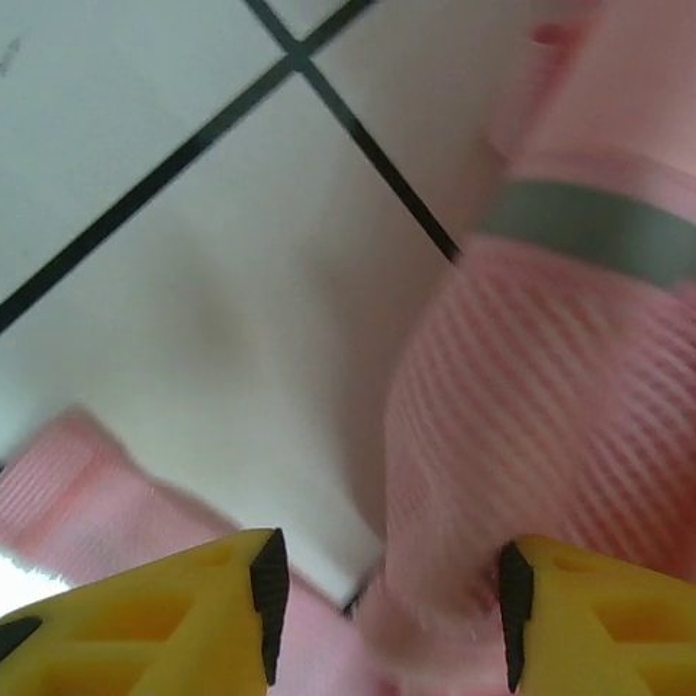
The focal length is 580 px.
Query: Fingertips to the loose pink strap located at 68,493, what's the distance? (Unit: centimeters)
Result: approx. 6.8cm
